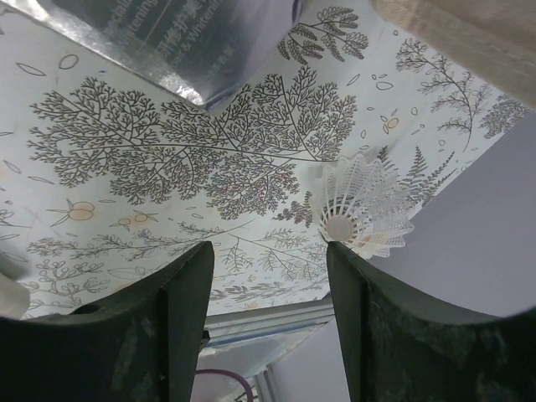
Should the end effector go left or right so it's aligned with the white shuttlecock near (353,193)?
right
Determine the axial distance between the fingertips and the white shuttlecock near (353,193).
~76 mm
